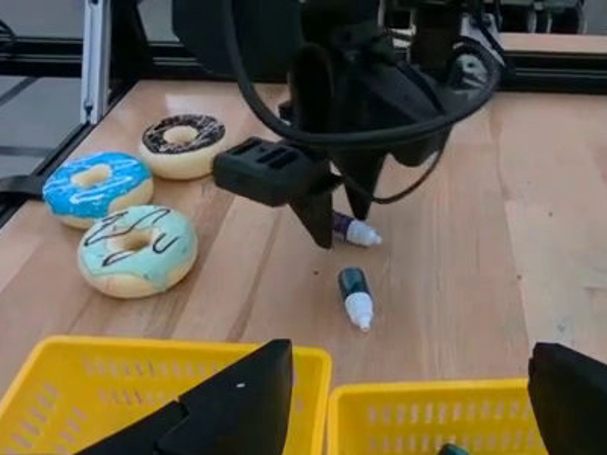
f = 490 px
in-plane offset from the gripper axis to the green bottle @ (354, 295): left by 0.6 inches, down by 2.8 inches
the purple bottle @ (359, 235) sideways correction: left by 0.5 inches
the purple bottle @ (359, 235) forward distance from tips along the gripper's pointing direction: 10.7 inches
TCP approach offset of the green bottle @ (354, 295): 8.1 inches
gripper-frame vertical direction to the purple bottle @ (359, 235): down
